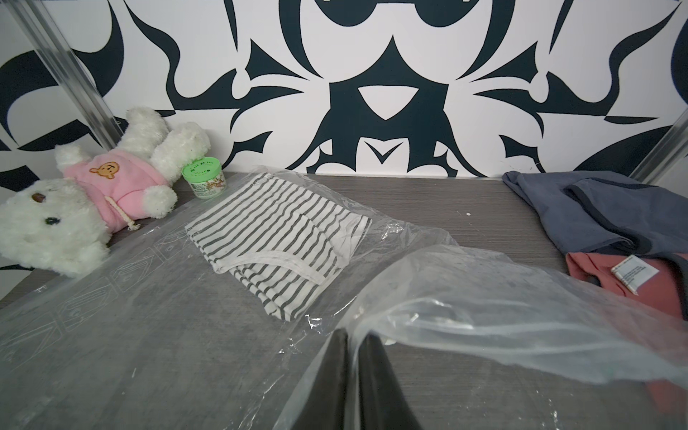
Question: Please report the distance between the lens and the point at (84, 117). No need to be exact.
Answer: 466 millimeters

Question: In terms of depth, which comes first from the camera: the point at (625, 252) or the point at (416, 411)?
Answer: the point at (416, 411)

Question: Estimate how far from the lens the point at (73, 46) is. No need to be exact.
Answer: 421 millimeters

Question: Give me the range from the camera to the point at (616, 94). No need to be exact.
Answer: 473 millimeters

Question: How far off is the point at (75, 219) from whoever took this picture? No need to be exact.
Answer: 348 millimeters

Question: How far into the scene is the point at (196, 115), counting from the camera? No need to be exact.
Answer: 497 millimeters

